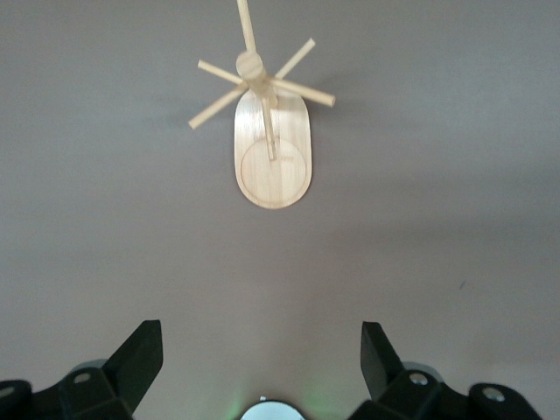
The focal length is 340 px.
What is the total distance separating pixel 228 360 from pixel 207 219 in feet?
0.981

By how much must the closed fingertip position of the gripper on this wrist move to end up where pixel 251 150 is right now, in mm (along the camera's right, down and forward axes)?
(-45, -174, 438)

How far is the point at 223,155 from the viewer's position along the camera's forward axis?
24.19 inches

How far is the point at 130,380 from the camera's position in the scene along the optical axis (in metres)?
0.121

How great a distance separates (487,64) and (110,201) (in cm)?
71.5

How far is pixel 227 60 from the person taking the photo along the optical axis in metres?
0.582

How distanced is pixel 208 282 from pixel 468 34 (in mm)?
638

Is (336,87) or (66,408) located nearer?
(66,408)

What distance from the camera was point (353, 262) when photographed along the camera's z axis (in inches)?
25.49

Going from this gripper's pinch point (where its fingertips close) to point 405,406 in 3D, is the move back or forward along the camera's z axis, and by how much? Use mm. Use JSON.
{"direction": "back", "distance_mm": 74}

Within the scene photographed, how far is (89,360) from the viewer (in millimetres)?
707

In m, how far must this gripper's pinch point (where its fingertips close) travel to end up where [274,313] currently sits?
0.527

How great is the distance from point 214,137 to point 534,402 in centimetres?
83.5

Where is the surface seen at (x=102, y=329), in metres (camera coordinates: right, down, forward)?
(-0.370, 0.238, 0.691)

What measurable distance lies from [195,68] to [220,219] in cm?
26.9

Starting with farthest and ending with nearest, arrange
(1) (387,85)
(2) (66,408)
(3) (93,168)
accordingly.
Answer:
(3) (93,168) > (1) (387,85) > (2) (66,408)

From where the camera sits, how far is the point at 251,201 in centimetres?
63.0

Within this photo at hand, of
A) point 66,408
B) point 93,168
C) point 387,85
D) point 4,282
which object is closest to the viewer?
point 66,408

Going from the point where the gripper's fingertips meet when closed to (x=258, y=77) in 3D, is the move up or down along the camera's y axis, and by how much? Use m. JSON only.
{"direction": "up", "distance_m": 0.193}

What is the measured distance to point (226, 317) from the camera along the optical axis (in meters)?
0.678

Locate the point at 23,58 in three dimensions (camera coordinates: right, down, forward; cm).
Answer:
(-45.4, -27.2, 58.9)

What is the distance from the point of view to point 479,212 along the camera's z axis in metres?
0.622

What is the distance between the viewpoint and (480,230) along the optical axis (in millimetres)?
628

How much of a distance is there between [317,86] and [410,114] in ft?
0.561

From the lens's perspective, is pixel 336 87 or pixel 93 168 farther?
pixel 93 168

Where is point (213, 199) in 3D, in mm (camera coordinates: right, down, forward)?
(-129, -26, 631)

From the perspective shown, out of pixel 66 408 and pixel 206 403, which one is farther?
pixel 206 403
